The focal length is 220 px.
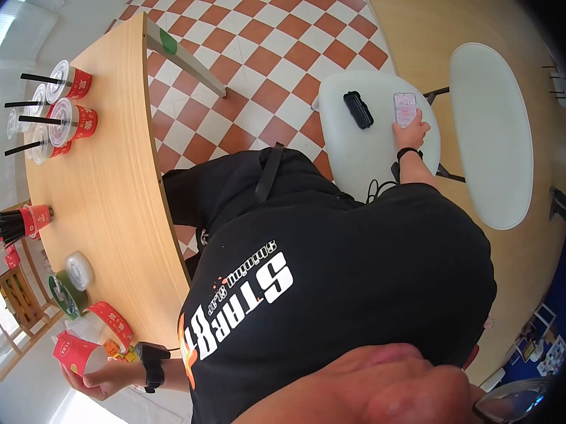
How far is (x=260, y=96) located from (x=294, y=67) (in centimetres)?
22.7

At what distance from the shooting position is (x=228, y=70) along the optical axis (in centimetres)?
88.3

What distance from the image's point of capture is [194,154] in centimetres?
101.6

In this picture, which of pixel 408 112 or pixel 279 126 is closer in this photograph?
pixel 408 112

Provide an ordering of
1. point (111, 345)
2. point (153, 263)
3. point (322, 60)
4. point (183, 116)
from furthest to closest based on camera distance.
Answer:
point (183, 116) > point (322, 60) > point (111, 345) > point (153, 263)

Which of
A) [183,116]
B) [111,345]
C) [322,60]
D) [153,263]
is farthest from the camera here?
[183,116]

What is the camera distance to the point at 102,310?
386 millimetres

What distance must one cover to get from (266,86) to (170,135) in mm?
556

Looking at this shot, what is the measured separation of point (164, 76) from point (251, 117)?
0.559 meters

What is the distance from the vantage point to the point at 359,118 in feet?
1.795

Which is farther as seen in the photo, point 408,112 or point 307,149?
point 307,149

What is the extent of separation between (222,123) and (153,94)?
1.493ft

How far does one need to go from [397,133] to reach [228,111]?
0.775m

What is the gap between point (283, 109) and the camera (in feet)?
3.131

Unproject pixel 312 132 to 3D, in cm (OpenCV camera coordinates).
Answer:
(14.4, -37.6, 98.7)

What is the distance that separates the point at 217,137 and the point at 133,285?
80.2 centimetres

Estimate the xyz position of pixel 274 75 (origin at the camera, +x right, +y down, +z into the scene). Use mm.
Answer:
(-26, -659, 900)

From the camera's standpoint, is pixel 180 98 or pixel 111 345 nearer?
pixel 111 345

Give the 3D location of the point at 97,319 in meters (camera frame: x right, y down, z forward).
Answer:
(-0.505, 0.300, 0.380)

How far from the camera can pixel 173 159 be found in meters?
1.011

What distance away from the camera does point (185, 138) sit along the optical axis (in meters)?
0.990

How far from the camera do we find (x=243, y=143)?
100.9cm

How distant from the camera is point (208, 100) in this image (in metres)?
0.928
